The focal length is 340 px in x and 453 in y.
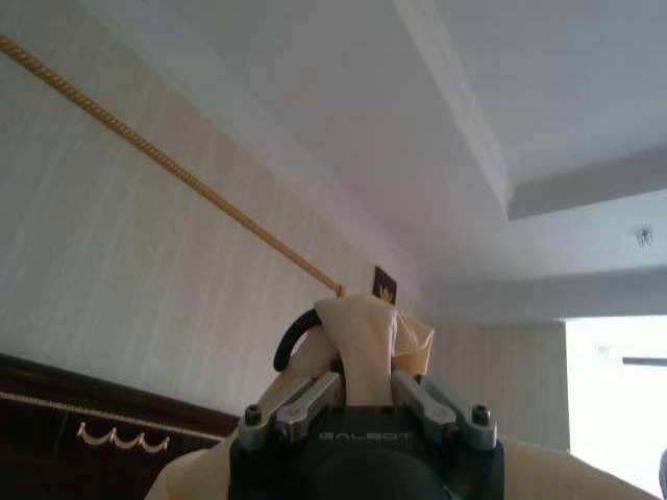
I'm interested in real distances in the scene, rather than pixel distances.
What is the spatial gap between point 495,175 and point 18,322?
243.6 cm

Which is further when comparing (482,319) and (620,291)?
(482,319)

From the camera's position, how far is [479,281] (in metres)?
3.29

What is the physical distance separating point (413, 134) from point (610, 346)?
306.0 centimetres

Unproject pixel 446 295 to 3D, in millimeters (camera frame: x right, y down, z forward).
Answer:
(1159, 304, 3580)

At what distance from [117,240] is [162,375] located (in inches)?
19.44

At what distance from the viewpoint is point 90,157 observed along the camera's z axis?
55.50 inches

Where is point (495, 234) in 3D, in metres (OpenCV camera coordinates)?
(1.226, -0.128, 2.610)

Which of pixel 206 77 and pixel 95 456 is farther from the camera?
pixel 206 77

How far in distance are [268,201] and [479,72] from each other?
4.230 feet

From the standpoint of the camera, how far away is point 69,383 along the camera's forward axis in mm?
1262

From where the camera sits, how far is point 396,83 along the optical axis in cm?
171.7

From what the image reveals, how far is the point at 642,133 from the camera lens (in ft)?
5.91

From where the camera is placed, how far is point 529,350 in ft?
10.06

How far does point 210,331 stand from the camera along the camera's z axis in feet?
5.69

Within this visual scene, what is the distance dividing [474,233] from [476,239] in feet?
0.21

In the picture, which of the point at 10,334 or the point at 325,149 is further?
the point at 325,149

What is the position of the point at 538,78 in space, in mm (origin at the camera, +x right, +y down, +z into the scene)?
(1005, -668, 1678)

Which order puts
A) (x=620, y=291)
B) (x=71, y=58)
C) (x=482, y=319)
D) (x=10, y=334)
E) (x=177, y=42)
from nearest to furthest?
(x=10, y=334) → (x=71, y=58) → (x=177, y=42) → (x=620, y=291) → (x=482, y=319)

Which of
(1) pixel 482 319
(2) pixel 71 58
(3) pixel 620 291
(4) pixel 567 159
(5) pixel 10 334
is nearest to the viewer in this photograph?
(5) pixel 10 334

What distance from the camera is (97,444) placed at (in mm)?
1309

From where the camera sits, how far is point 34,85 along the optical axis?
1297mm

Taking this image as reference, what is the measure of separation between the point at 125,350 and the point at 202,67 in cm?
112.0
